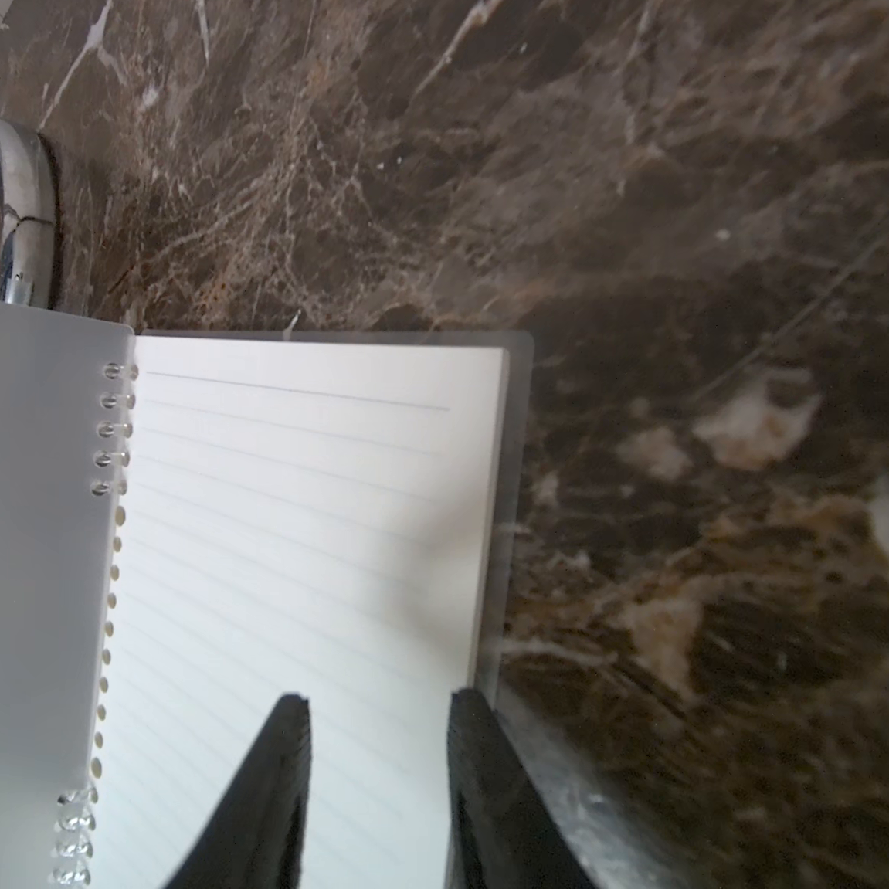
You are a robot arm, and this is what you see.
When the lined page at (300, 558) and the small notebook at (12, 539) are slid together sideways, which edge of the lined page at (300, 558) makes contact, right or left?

left

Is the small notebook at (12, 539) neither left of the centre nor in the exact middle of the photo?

no

